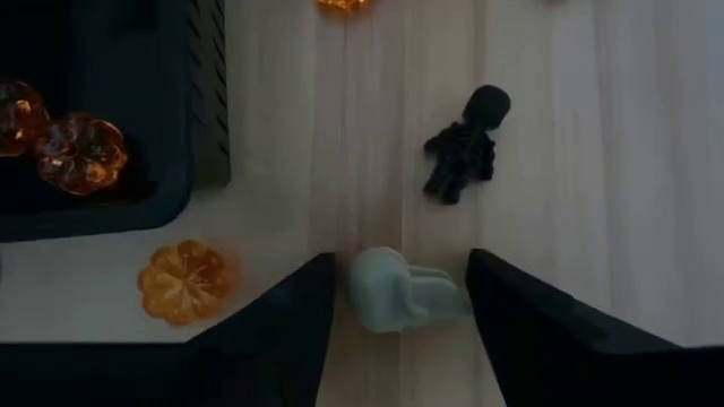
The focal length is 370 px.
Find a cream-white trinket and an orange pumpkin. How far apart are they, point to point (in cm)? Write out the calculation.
Cream-white trinket: pixel (398, 291), depth ≈ 9.3 cm
Orange pumpkin: pixel (186, 280), depth ≈ 9.9 cm
Gap across the image ≈ 5.7 cm
Depth gap = 9.9 − 9.3 = 0.6 cm
Distance = √(gap across the image² + depth gap²) = √(5.7² + 0.6²) = 5.7 cm
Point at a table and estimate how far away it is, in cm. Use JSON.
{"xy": [587, 170], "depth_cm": 10.9}
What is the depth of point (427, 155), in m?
0.110
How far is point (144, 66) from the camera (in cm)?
11.1
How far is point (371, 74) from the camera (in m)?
0.112
